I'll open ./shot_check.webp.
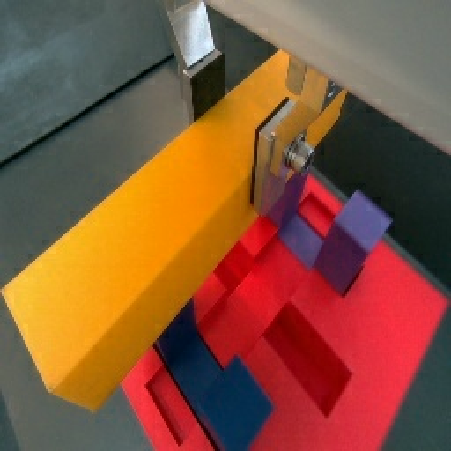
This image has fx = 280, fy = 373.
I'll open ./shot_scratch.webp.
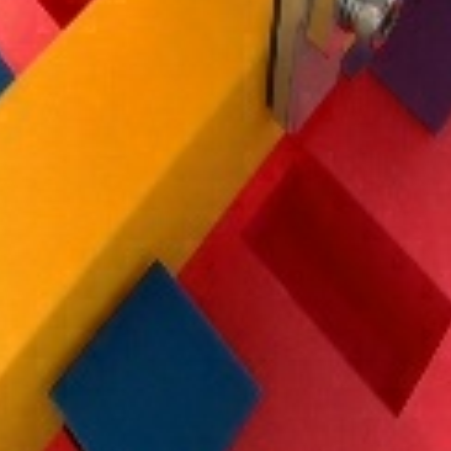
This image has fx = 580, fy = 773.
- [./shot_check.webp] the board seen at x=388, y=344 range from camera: 216 mm
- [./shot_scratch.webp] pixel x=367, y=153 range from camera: 197 mm
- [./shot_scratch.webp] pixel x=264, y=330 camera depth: 177 mm
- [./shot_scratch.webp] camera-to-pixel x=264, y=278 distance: 181 mm
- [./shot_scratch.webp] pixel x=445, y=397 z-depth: 174 mm
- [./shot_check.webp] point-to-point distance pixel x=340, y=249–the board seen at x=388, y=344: 71 mm
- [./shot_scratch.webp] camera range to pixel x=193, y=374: 116 mm
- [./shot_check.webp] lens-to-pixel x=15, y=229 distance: 319 mm
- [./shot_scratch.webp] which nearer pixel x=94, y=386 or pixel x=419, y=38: pixel x=94, y=386
